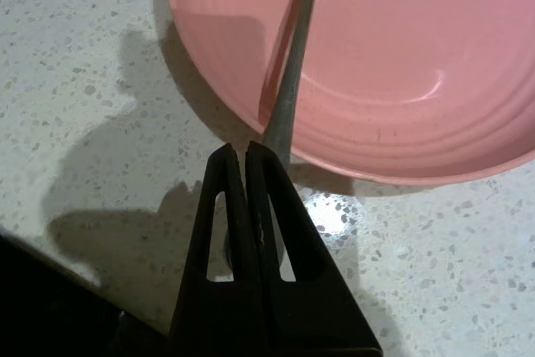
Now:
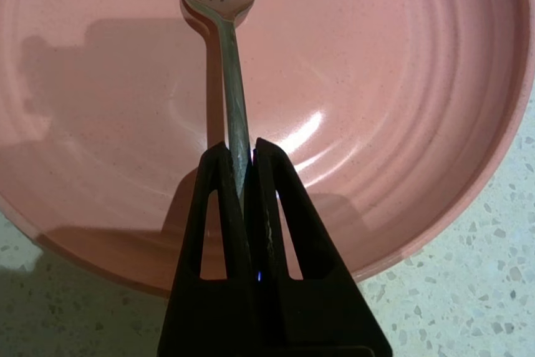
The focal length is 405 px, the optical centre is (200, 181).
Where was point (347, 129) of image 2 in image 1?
[445, 94]
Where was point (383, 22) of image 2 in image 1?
[504, 22]
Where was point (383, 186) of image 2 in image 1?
[460, 141]
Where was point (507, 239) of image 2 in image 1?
out of view
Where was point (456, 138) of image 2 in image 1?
[532, 122]
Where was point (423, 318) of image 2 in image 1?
[454, 255]
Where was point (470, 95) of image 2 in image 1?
out of view
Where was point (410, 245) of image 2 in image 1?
[470, 174]
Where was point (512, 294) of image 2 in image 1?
[534, 264]
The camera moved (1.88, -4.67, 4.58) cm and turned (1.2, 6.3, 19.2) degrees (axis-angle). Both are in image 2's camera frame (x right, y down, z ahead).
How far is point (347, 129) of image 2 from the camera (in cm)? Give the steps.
Match in image 1: (445, 94)
Lens distortion: small
Corrected for the turn = (445, 94) rotated by (-1.2, -6.3, -19.2) degrees = (350, 43)
Shift in y = 43 − 129 = -86 px
Pixels from centre = 43 − 181 = -138 px
Depth = (focal length × move down − pixels from centre × move ahead) / shift = (405 × (-4.67) − (-138) × 4.58) / (-86) = (-1891.35 − (-632.04)) / (-86) = -1259.31 / (-86) = 14.6 cm
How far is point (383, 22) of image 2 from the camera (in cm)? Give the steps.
Match in image 1: (504, 22)
Lens distortion: too large to triangulate
Depth by eye ≈ 14.6 cm
